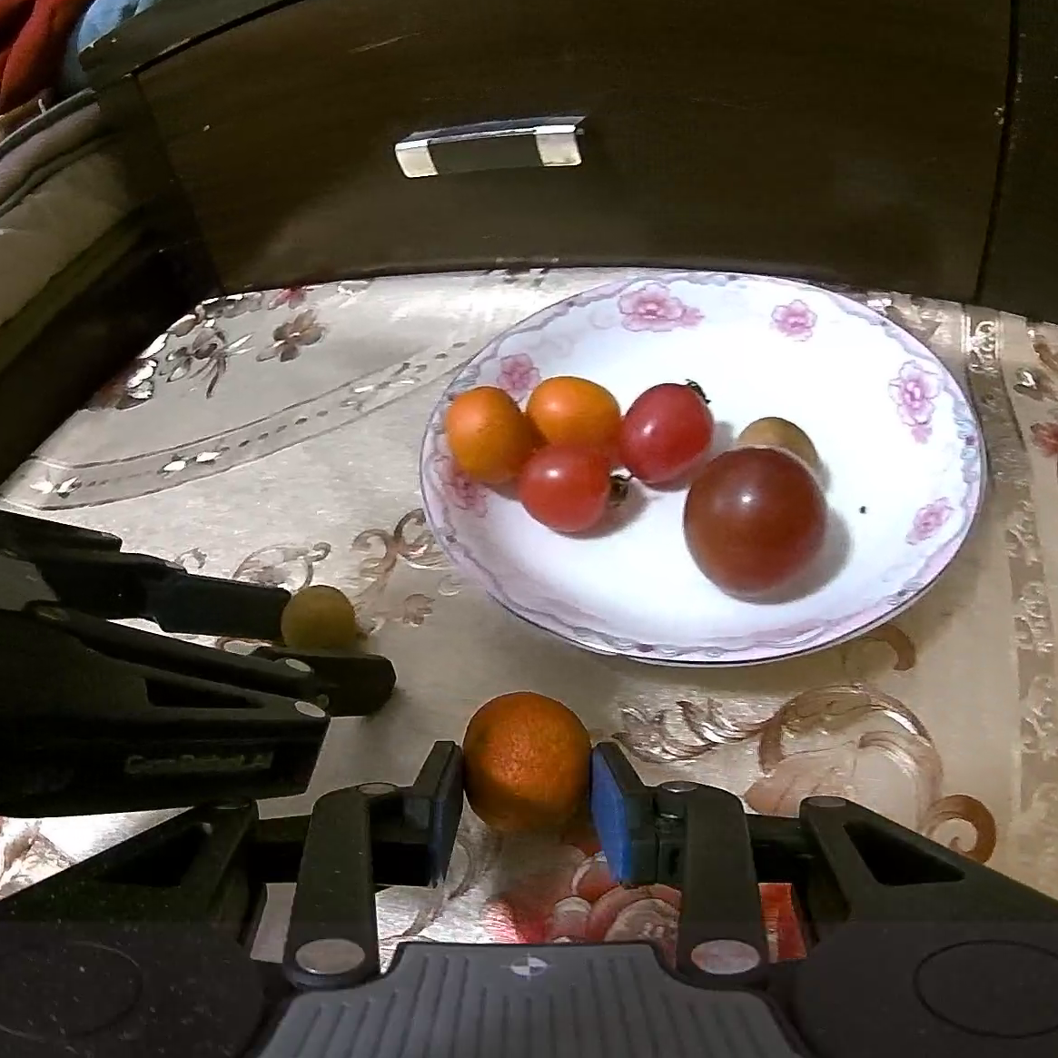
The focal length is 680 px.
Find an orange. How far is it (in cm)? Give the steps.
Location: (528, 760)
Edges: (521, 833), (529, 692)
Apparent size = sqrt((529 - 521)^2 + (833 - 692)^2) = 141 px
Physical size ≈ 2.9 cm
Distance from the camera = focal length * physical size / apparent size = 680 * 2.9 / 141 = 14.0 cm
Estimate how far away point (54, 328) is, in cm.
33.5
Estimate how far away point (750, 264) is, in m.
0.266
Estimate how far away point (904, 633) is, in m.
0.173
